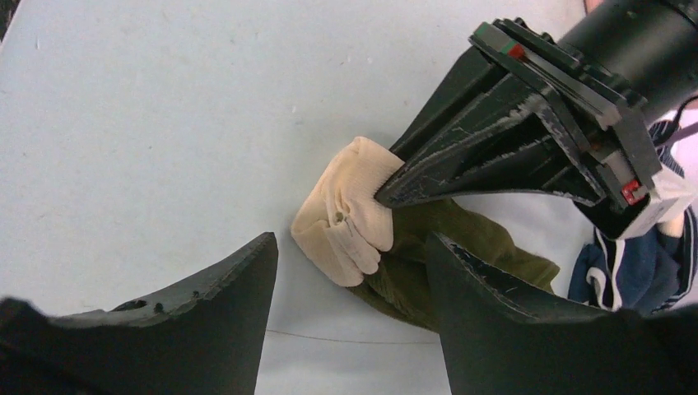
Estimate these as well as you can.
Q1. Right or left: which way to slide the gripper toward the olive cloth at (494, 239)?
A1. Pretty sure it's right.

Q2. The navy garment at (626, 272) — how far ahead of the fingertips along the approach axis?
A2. I'd say 3.1 inches.

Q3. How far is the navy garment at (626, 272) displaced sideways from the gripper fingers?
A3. Something like 10.4 inches right.

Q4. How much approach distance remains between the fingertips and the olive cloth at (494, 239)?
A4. Approx. 1.9 inches.

